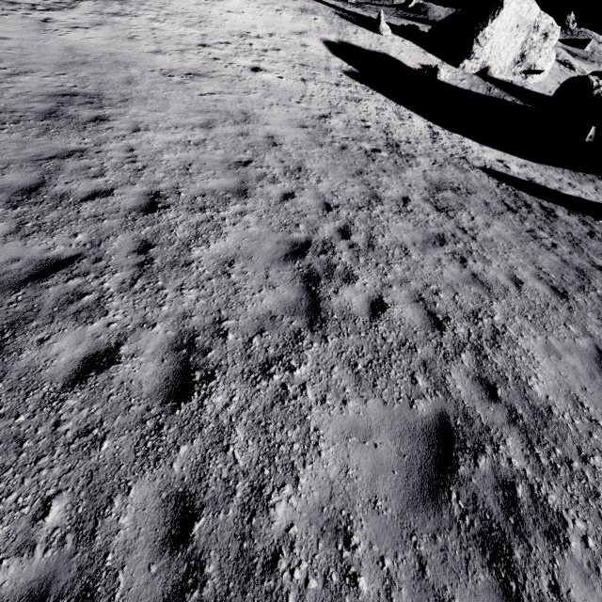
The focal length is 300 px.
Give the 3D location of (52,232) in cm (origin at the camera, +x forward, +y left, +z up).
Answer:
(497, 411, 113)

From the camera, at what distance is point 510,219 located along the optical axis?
34.4 ft

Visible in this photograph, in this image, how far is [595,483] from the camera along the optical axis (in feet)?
11.5

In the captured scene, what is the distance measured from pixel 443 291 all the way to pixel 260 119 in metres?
9.86

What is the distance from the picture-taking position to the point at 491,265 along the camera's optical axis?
289 inches

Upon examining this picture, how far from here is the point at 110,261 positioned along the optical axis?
4754mm

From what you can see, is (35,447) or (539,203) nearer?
(35,447)

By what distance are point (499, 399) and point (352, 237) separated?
165 inches

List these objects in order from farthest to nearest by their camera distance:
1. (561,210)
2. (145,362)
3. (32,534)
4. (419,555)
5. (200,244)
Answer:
(561,210) → (200,244) → (145,362) → (419,555) → (32,534)

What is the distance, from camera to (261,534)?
2605mm

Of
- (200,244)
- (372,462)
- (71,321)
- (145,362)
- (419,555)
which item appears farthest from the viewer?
(200,244)

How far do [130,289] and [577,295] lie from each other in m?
9.38

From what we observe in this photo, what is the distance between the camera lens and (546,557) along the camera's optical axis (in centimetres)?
287

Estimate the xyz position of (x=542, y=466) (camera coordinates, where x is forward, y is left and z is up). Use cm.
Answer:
(356, -285, -195)

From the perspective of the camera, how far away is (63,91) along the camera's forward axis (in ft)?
30.1

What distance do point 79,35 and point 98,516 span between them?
18381mm

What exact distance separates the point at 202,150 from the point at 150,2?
17938 mm

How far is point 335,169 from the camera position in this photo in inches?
393

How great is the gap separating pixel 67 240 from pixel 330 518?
550cm

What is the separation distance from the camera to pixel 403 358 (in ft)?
14.6

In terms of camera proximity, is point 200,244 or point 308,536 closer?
point 308,536

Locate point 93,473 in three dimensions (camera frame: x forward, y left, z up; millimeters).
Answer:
(2729, 1880, -1565)

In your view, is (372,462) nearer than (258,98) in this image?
Yes
